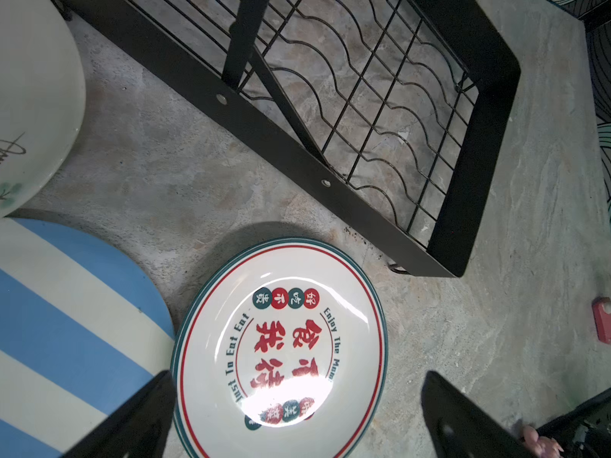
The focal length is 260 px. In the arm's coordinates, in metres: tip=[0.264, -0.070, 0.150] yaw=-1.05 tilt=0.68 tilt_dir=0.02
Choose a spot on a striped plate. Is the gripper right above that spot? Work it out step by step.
Striped plate: pixel (55, 328)
Where the gripper would land: (237, 316)
Gap right in the picture ≈ -0.125 m
Gap up in the picture ≈ 0.000 m
Picture right, in the arm's axes = (cos(yaw), sin(yaw)) = (cos(-1.05), sin(-1.05)) = (0.498, -0.867)
Picture up, in the arm's axes = (-sin(yaw), cos(yaw)) = (0.867, 0.498)
Move = gap right × picture right + gap up × picture up = -0.125 × (0.498, -0.867) + 0.000 × (0.867, 0.498) = (-0.062, 0.108) m
New position = tip + move = (0.264, -0.070) + (-0.062, 0.108) = (0.202, 0.038) m
Length of the move = √((-0.062)² + 0.108²) = 0.125 m
Lined up (within 0.02 m)? 0.125 ≥ 0.02, so no
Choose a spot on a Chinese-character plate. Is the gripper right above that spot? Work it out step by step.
Chinese-character plate: pixel (278, 368)
Where the gripper would land: (237, 316)
Gap right in the picture ≈ 0.039 m
Gap up in the picture ≈ -0.047 m
Picture right, in the arm's axes = (cos(yaw), sin(yaw)) = (cos(-1.05), sin(-1.05)) = (0.498, -0.867)
Picture up, in the arm's axes = (-sin(yaw), cos(yaw)) = (0.867, 0.498)
Move = gap right × picture right + gap up × picture up = 0.039 × (0.498, -0.867) + (-0.047) × (0.867, 0.498) = (-0.021, -0.057) m
New position = tip + move = (0.264, -0.070) + (-0.021, -0.057) = (0.243, -0.127) m
Length of the move = √((-0.021)² + (-0.057)²) = 0.061 m
Lined up (within 0.02 m)? 0.061 ≥ 0.02, so no
